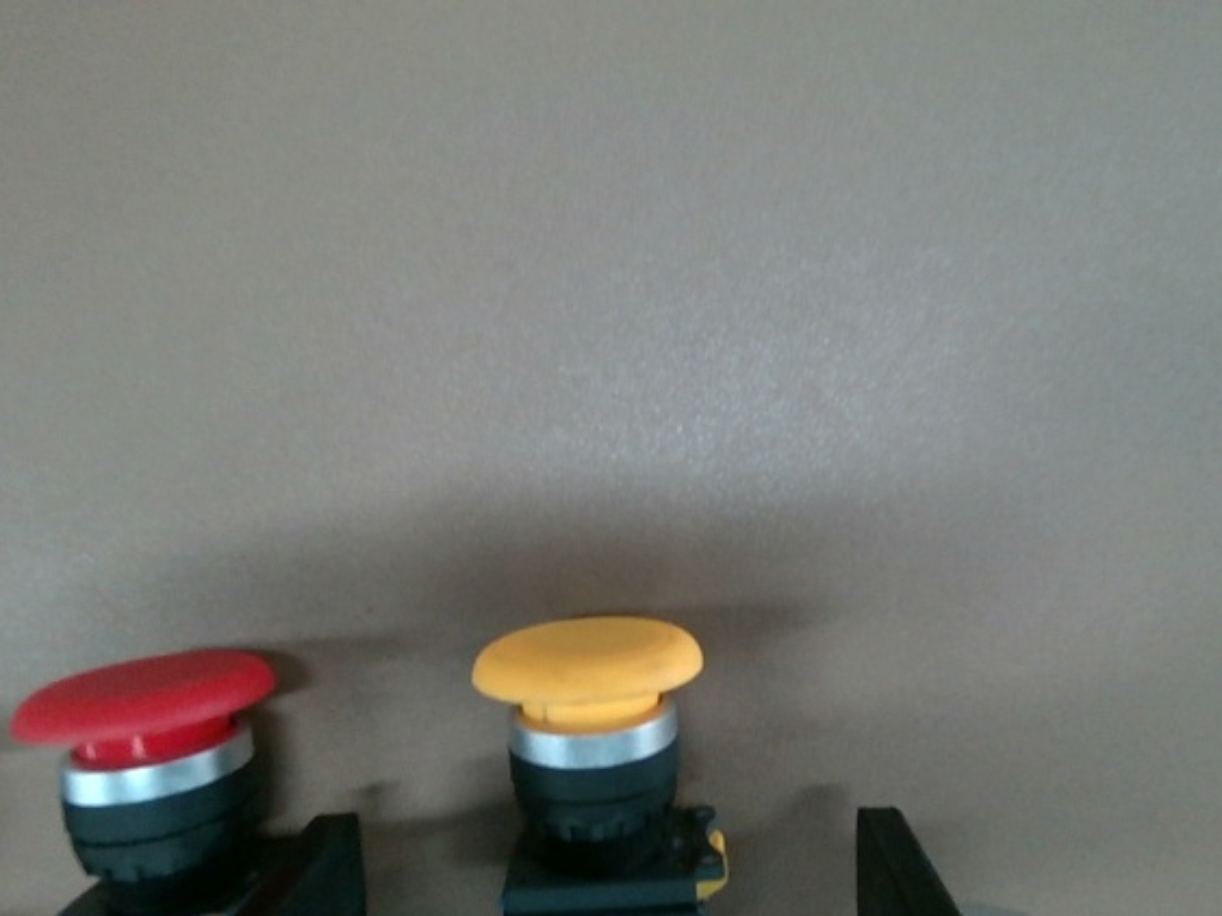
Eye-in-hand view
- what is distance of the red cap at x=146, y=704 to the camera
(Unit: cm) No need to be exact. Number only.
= 14
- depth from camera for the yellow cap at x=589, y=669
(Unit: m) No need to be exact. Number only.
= 0.14
